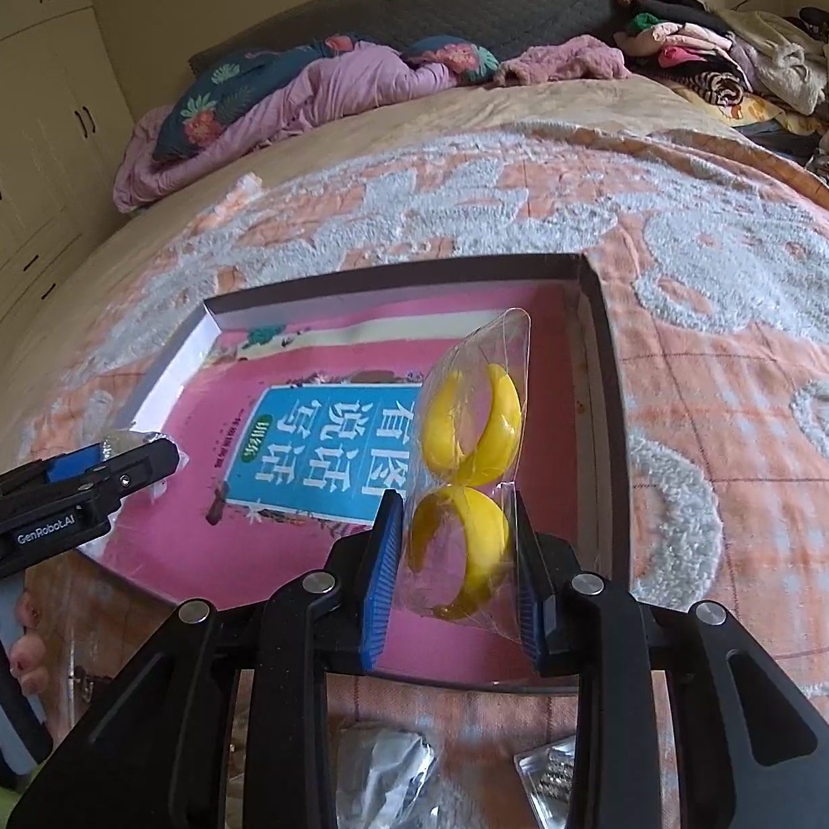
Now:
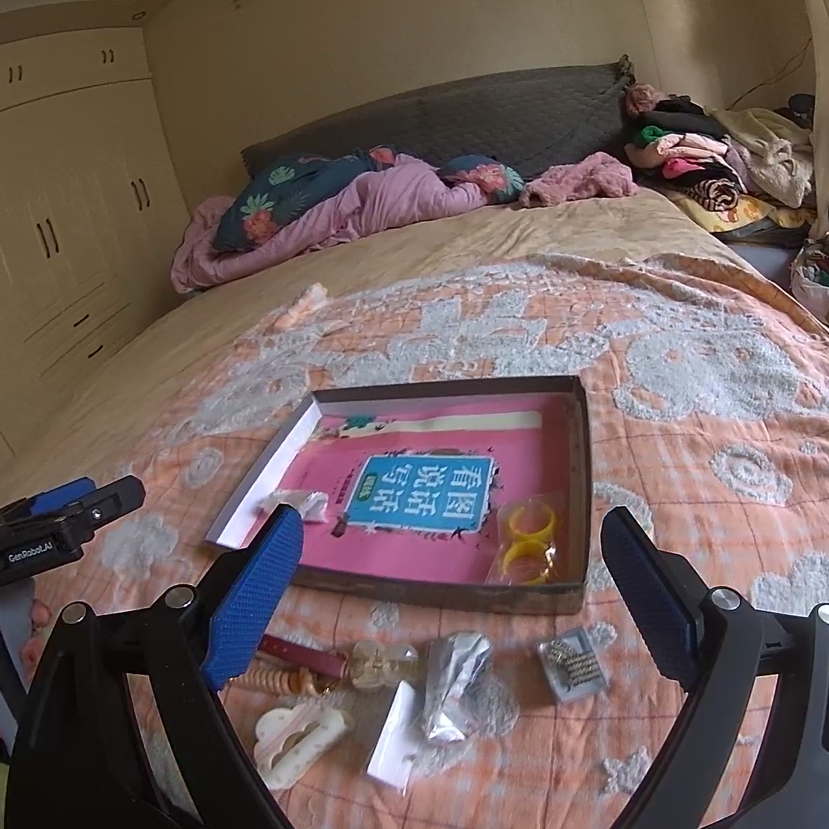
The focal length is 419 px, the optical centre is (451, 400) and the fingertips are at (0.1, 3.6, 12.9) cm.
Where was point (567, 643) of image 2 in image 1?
[567, 755]
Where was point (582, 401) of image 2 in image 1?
[592, 292]
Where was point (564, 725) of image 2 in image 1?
out of view
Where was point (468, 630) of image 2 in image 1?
[399, 719]
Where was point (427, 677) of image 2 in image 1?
[336, 787]
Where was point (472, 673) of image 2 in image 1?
[404, 805]
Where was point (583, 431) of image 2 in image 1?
[597, 340]
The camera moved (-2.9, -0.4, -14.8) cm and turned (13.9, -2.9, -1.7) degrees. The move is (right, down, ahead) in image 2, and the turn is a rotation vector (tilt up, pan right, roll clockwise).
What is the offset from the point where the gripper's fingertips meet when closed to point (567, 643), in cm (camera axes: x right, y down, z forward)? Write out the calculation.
In image 1: (567, 755)
Lens distortion: too large to triangulate
Depth by eye ≈ 21.0 cm
Right of the camera ≈ 6.8 cm
Down from the camera ≈ 14.4 cm
From the fingertips = (right, down, depth) - fingertips = (6.8, 14.4, 21.0) - (0.1, 3.6, 12.9) = (6.7, 10.8, 8.1) cm
If I closed now, would that point be between the fingertips? no
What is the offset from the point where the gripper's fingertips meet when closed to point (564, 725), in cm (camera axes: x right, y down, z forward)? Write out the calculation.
In image 1: out of view, so can't triangulate
Depth by eye ≈ 18.0 cm
Right of the camera ≈ 6.5 cm
Down from the camera ≈ 18.7 cm
From the fingertips = (right, down, depth) - fingertips = (6.5, 18.7, 18.0) - (0.1, 3.6, 12.9) = (6.4, 15.1, 5.1) cm
If I closed now, would that point be between the fingertips? no
